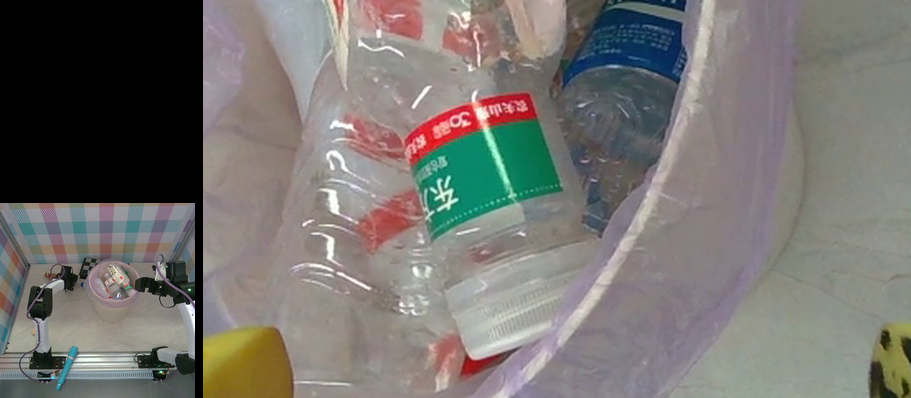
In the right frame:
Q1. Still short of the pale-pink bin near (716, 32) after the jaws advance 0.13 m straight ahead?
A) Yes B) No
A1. B

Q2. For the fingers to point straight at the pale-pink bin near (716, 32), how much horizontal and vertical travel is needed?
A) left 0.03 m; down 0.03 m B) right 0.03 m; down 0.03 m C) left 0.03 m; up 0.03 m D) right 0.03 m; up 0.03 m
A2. D

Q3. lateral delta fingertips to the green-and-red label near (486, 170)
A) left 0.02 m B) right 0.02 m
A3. A

